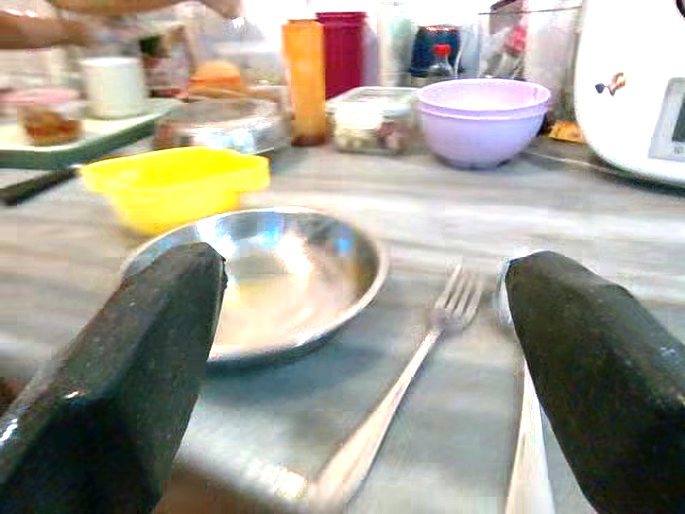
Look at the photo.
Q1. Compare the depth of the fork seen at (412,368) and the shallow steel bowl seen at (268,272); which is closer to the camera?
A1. fork

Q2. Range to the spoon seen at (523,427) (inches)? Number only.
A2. 7.2

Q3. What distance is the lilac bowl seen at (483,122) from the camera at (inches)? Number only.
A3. 16.9

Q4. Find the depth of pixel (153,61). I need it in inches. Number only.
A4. 31.8

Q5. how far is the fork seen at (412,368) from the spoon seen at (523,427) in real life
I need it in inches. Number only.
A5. 2.2

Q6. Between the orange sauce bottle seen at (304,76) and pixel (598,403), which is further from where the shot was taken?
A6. orange sauce bottle seen at (304,76)

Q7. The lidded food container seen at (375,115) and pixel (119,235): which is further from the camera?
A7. lidded food container seen at (375,115)

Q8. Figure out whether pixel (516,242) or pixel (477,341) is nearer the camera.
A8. pixel (477,341)

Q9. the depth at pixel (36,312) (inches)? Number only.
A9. 10.6

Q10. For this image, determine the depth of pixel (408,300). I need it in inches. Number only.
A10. 10.5

